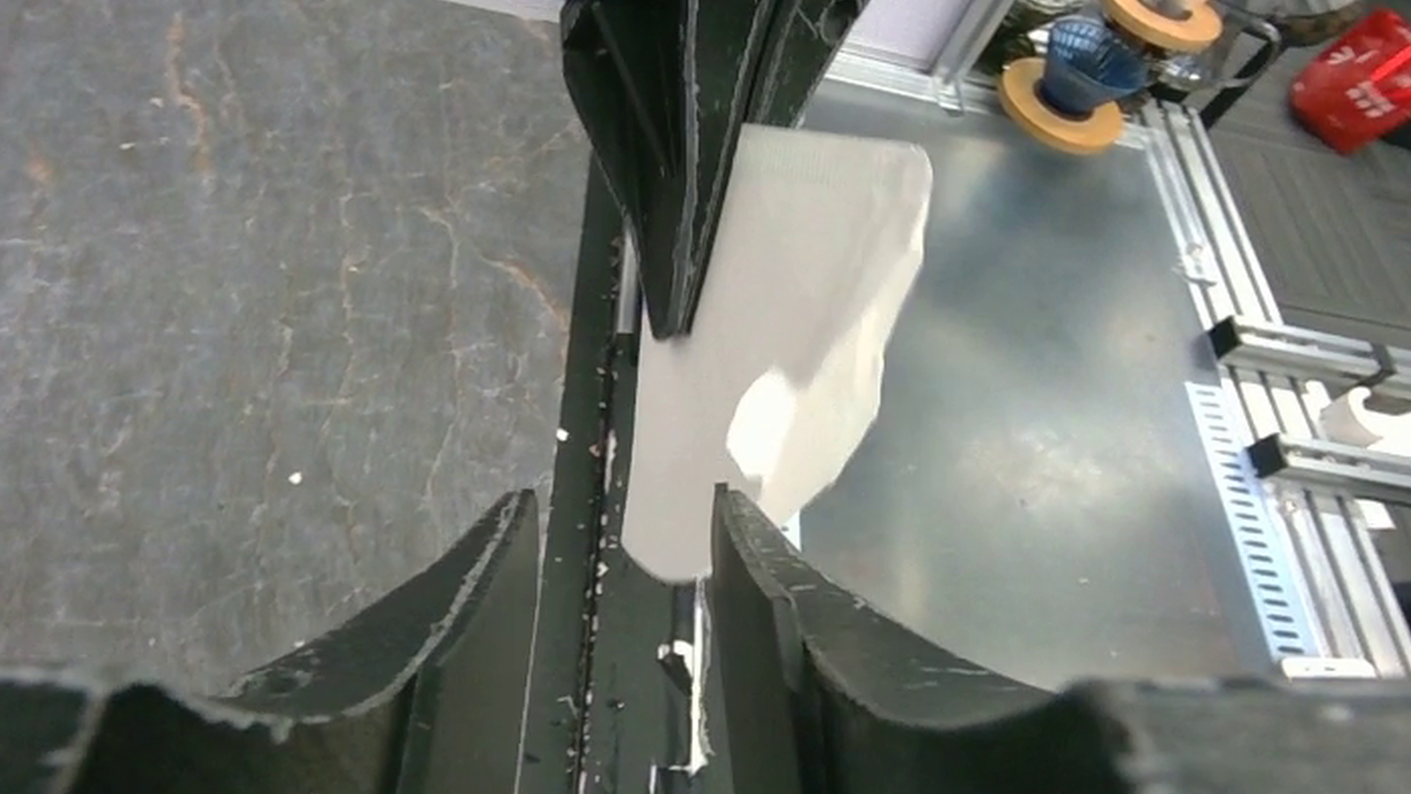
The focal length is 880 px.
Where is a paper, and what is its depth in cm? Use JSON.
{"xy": [760, 386], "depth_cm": 17.0}
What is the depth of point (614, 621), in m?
0.506
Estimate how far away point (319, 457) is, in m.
0.520
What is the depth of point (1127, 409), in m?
0.674
